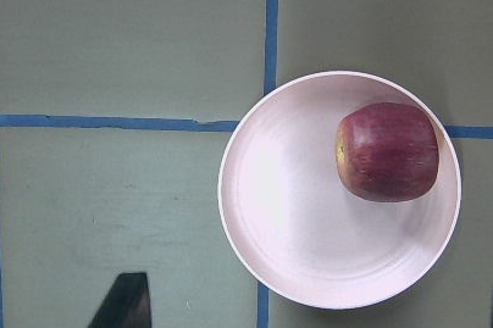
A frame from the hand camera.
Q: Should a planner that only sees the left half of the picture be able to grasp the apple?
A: no
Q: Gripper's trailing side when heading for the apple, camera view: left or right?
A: left
